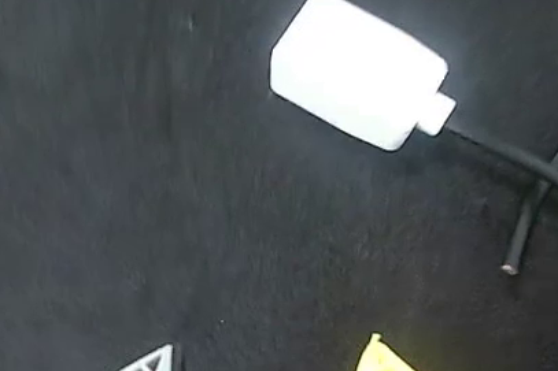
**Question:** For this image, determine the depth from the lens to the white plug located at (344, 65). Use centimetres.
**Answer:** 18.8cm.

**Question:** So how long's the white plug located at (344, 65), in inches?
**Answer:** 2.2in.

